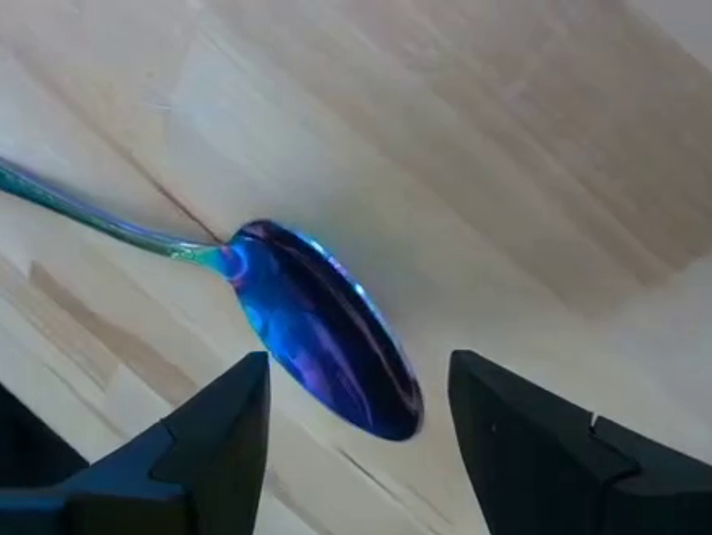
> If the end effector wanted to touch the iridescent utensil, how should it shift along each of its own axes?
Left by 0.011 m, then up by 0.006 m, then forward by 0.015 m
